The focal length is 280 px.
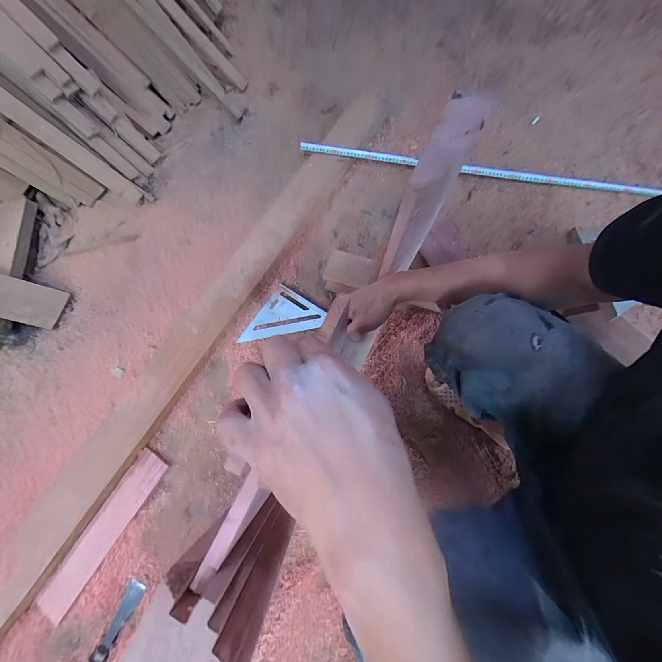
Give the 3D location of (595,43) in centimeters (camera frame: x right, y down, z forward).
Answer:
(84.7, -92.3, 90.5)

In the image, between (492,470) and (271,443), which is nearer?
(271,443)

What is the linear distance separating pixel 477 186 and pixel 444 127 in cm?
59.0

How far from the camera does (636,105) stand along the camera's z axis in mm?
822

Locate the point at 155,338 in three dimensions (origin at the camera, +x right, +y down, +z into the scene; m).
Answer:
(-0.453, 0.019, 0.728)

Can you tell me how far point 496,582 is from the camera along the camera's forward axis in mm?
289

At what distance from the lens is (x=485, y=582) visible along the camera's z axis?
287mm

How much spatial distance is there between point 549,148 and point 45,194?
1484 millimetres

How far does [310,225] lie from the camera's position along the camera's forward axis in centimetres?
77.2

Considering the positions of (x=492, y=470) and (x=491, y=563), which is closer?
(x=491, y=563)

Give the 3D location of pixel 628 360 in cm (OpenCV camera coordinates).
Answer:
(62.8, 6.2, 59.7)

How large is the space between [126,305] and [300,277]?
18.74 inches

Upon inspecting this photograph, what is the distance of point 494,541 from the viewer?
1.088 feet

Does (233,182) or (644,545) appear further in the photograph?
(233,182)

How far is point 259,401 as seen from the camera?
0.172m

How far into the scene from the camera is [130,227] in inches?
33.22

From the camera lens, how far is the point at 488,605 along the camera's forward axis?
0.271 m

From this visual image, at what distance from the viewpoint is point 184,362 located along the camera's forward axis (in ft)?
2.252

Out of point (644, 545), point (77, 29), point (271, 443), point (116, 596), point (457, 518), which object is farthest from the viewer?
point (77, 29)

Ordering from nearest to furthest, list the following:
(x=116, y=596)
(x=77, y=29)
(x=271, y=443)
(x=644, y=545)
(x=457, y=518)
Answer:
(x=271, y=443)
(x=644, y=545)
(x=457, y=518)
(x=116, y=596)
(x=77, y=29)

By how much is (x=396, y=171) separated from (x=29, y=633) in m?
1.366

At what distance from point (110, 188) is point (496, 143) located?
110.9 cm

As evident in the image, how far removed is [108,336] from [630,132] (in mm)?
1559
